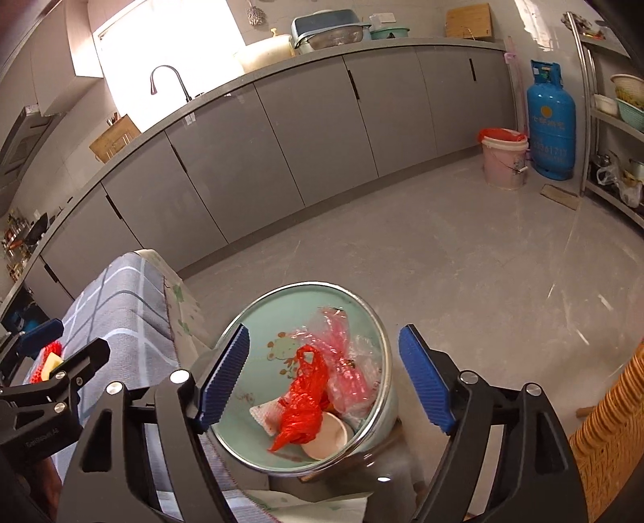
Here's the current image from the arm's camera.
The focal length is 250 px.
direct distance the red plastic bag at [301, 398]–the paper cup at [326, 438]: 64 millimeters
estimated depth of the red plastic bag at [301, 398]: 270 millimeters
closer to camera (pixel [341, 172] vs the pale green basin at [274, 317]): the pale green basin at [274, 317]
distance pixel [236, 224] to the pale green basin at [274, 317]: 923 millimeters
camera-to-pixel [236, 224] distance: 1139 millimeters
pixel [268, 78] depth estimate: 794 millimeters
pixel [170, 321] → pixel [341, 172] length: 995 millimeters
